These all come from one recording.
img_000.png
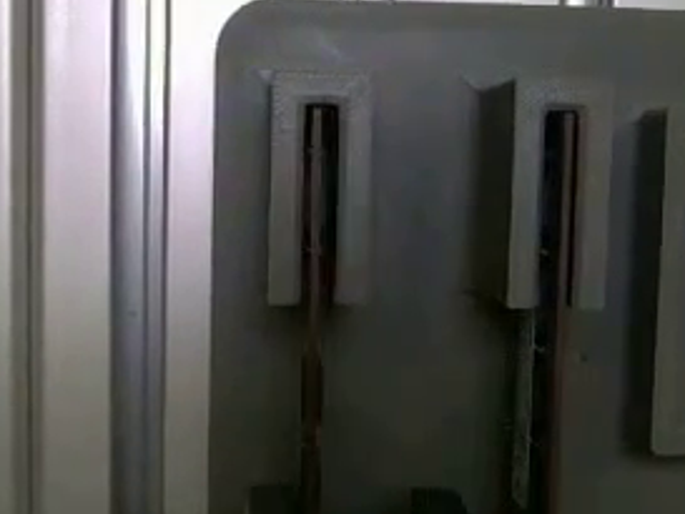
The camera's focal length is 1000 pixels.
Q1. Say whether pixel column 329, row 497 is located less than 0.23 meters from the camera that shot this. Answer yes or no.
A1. yes

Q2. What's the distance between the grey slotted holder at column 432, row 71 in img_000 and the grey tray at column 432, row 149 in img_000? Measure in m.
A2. Going straight from the grey slotted holder at column 432, row 71 in img_000 to the grey tray at column 432, row 149 in img_000 covers 0.013 meters.

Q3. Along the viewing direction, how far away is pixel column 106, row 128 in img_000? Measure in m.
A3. The distance between the lens and pixel column 106, row 128 in img_000 is 0.169 meters.

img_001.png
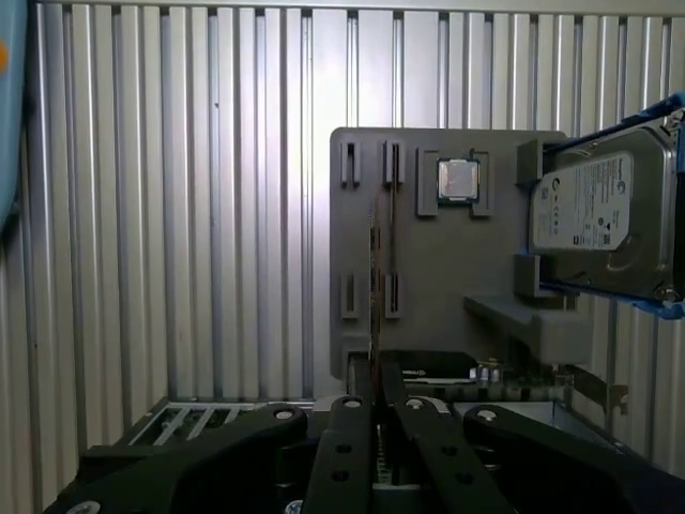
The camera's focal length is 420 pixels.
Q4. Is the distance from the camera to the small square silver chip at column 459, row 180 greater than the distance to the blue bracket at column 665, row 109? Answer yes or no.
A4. yes

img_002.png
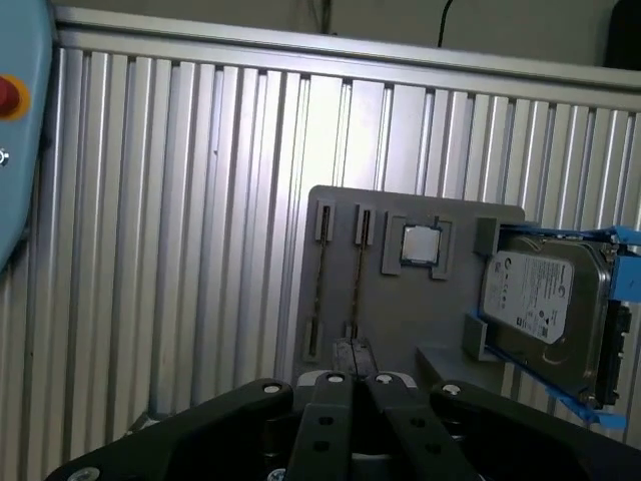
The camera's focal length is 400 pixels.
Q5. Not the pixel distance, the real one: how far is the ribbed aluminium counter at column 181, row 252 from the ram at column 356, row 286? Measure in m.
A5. Taking depth into account, the ribbed aluminium counter at column 181, row 252 and the ram at column 356, row 286 are 0.166 meters apart.

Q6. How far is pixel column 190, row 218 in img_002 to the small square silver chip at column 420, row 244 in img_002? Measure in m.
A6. From pixel column 190, row 218 in img_002 to the small square silver chip at column 420, row 244 in img_002 it is 0.212 meters.

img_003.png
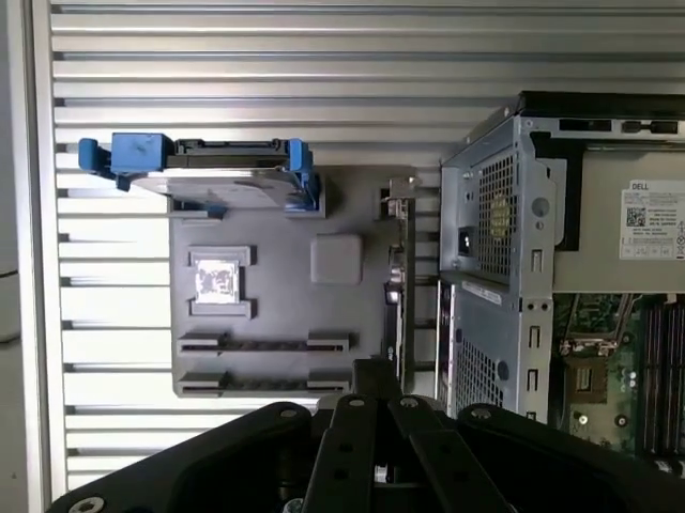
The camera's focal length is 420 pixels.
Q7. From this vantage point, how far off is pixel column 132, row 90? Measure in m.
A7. In camera coordinates, pixel column 132, row 90 has a depth of 0.366 meters.

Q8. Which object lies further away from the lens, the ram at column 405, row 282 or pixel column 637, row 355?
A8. Of the ram at column 405, row 282 and pixel column 637, row 355, the more remote from the camera is pixel column 637, row 355.

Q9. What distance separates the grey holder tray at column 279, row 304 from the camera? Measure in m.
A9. The range from the camera to the grey holder tray at column 279, row 304 is 0.368 meters.

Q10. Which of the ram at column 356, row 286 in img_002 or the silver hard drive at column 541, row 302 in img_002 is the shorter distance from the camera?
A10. Comparing the ram at column 356, row 286 in img_002 with the silver hard drive at column 541, row 302 in img_002, the nearer to the camera is the silver hard drive.

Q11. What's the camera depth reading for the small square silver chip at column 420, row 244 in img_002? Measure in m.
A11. The small square silver chip at column 420, row 244 in img_002 appears at a camera distance of 0.358 meters.

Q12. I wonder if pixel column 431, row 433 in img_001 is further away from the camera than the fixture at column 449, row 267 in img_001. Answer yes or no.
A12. no

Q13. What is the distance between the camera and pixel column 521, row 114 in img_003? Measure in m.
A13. Seen from the camera, pixel column 521, row 114 in img_003 lies at a depth of 0.208 meters.

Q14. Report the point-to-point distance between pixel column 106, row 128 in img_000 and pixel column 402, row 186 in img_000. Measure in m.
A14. The 3D distance between pixel column 106, row 128 in img_000 and pixel column 402, row 186 in img_000 comes to 0.052 meters.

